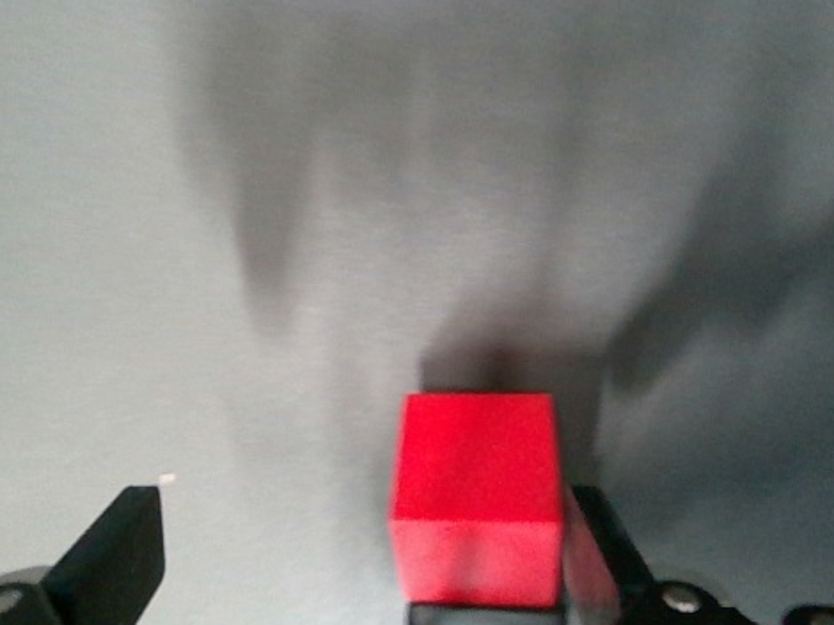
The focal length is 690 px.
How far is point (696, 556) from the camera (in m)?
0.191
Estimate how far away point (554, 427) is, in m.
0.162
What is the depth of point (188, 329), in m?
0.176
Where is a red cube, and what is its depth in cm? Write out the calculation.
Position in the image: (479, 498)
Edges: (477, 395), (477, 604)
Apparent size = 604 - 395 = 209 px
Physical size ~ 4.6 cm
Distance from the camera = focal length * physical size / apparent size = 690 * 4.6 / 209 = 15.2 cm
